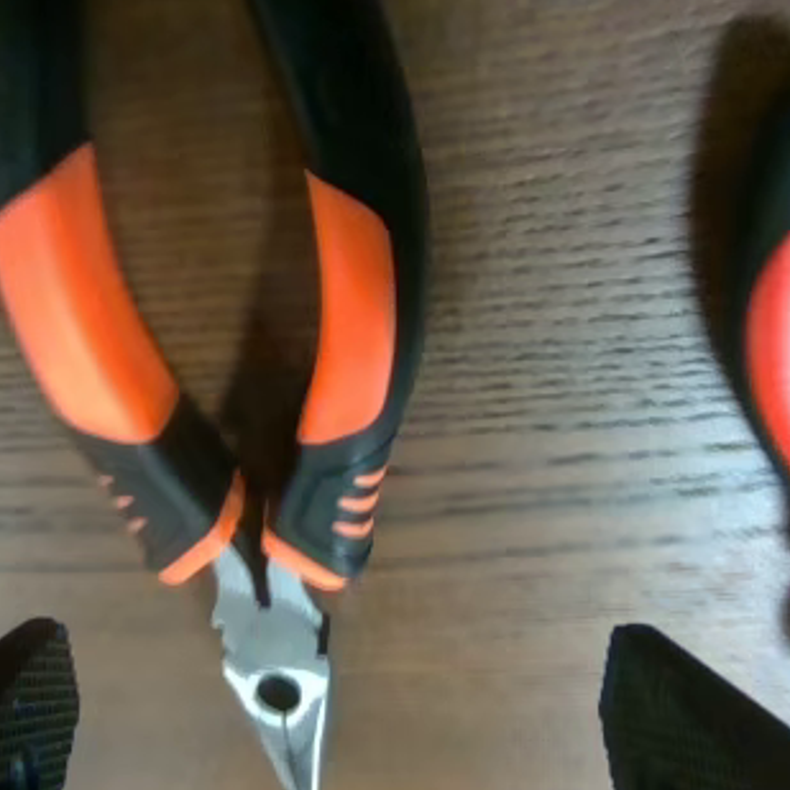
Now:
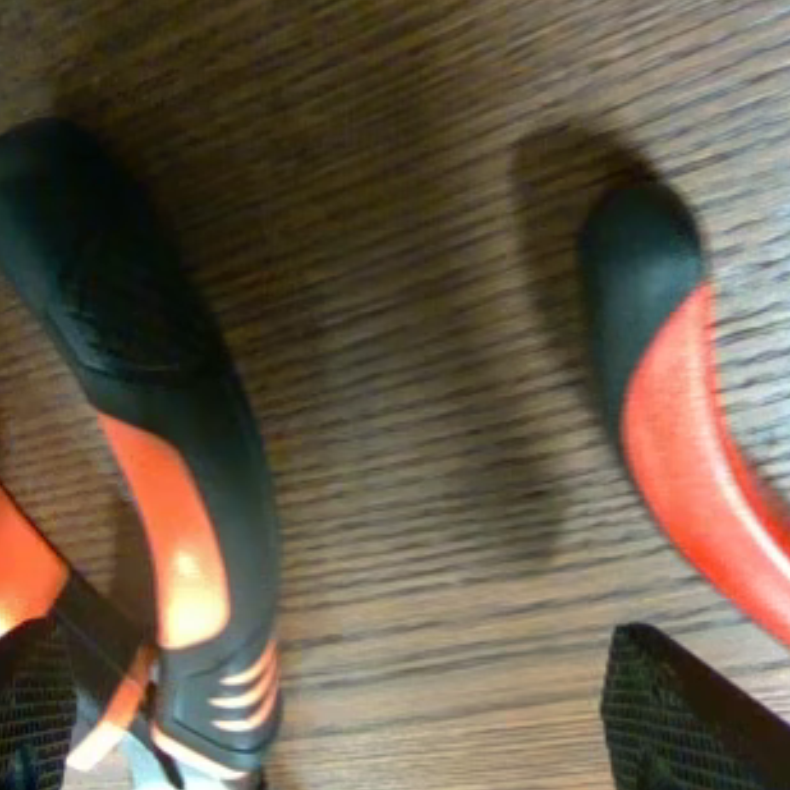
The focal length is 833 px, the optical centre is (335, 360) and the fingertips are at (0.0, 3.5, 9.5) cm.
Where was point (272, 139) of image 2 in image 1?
out of view
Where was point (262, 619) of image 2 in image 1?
[392, 429]
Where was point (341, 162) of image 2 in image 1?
[567, 9]
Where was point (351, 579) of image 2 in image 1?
[429, 414]
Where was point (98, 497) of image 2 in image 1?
[206, 299]
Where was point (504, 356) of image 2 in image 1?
[641, 218]
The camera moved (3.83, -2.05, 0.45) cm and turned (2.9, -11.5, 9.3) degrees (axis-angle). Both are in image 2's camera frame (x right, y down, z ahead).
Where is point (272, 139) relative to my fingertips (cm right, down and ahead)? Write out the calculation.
Same point in image 1: out of view, so can't triangulate
Depth ≈ 8.5 cm
Right of the camera = (x − centre x) × depth / focal length = (272 − 335) × 8.5 / 833 = -0.6 cm
Down from the camera = (y − centre y) × depth / focal length = (139 − 360) × 8.5 / 833 = -2.3 cm
Offset = (right, down, depth) − fingertips = (-0.6, -2.3, 8.5) − (0.0, 3.5, 9.5) = (-0.6, -5.8, -1.0) cm
Between the fingers? no
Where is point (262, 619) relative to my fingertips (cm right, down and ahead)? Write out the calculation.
Same point in image 1: (392, 429)
Lens distortion: small
Corrected for the turn = (392, 429) rotated by (-2.9, 11.5, -9.3) degrees = (579, 450)
Disparity in x = 579 − 262 = 317 px
Pixels from centre = 579 − 335 = 244 px
Depth = (focal length × move right − pixels from centre × move ahead) / disparity = (833 × 3.83 − 244 × 0.45) / 317 = (3190.39 − 109.8) / 317 = 3080.59 / 317 = 9.7 cm
Right of the camera = (x − centre x) × depth / focal length = (262 − 335) × 9.7 / 833 = -0.9 cm
Down from the camera = (y − centre y) × depth / focal length = (619 − 360) × 9.7 / 833 = 3.0 cm
Offset = (right, down, depth) − fingertips = (-0.9, 3.0, 9.7) − (0.0, 3.5, 9.5) = (-0.9, -0.5, 0.2) cm
Between the fingers? yes
